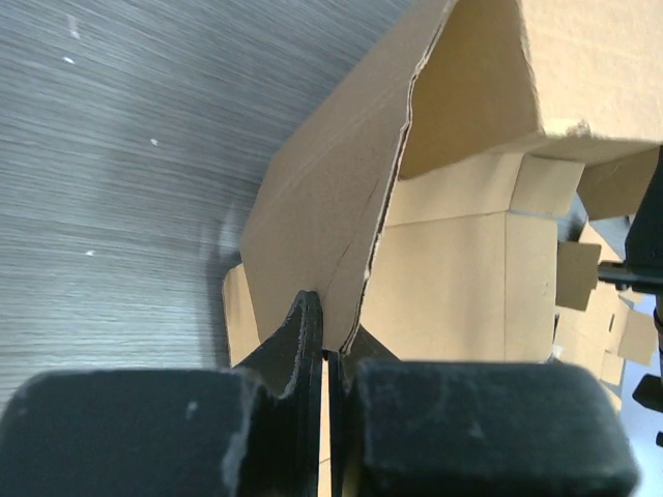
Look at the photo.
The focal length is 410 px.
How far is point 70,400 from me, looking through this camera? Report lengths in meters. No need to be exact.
About 0.03 meters.
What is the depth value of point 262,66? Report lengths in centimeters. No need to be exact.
Somewhere near 27 centimeters.
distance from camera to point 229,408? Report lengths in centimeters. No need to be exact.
Looks like 3 centimeters.
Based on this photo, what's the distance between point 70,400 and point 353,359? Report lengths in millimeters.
Around 59 millimeters.
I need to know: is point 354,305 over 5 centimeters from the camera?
Yep.
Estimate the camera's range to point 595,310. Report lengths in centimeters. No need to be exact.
Somewhere near 59 centimeters.
